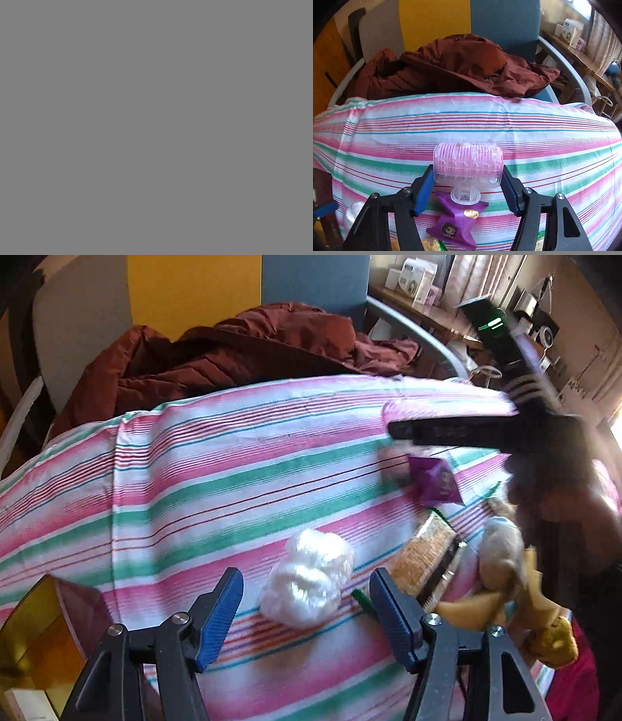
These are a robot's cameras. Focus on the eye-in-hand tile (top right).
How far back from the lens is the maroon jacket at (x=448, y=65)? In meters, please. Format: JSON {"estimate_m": 0.223}
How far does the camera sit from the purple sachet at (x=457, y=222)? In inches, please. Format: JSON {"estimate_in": 3.5}
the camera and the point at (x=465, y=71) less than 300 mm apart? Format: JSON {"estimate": true}
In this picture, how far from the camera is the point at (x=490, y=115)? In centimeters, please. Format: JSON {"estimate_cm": 17.0}
